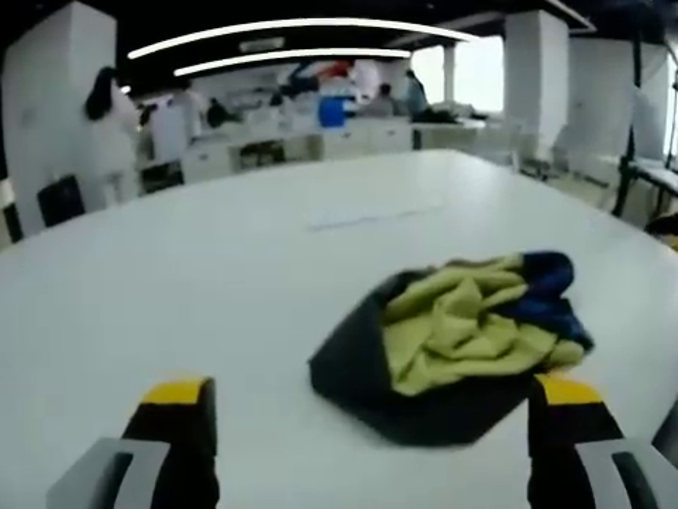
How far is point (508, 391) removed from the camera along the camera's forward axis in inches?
8.48

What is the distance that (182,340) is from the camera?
311 millimetres

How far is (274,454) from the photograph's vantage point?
0.19 metres

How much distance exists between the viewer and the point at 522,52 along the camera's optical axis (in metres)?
3.11

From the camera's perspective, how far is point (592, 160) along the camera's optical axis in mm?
3118

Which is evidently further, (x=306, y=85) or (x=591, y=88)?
(x=306, y=85)

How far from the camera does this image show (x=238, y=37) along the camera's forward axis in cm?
460.9

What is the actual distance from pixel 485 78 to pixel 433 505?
6.08 meters

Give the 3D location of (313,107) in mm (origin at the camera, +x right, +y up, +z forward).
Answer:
(-235, 1229, 2312)

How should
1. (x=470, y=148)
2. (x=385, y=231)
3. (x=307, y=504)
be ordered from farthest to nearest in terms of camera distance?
1. (x=470, y=148)
2. (x=385, y=231)
3. (x=307, y=504)

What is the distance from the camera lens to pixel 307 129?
7.798 feet

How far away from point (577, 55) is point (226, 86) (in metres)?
6.84

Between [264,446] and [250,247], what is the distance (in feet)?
1.18

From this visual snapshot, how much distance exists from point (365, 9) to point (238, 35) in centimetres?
251.5

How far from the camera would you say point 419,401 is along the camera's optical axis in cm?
22.4

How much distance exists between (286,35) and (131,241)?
250.49 inches

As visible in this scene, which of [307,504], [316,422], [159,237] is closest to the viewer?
[307,504]

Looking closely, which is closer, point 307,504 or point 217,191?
point 307,504

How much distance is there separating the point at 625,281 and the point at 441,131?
295.7cm

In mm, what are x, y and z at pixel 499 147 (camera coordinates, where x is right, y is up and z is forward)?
(1432, 979, 2308)

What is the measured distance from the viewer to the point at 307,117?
2.34m

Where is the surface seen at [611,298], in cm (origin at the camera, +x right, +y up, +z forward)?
(37.9, -6.3, 28.9)

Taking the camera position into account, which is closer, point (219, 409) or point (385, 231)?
point (219, 409)
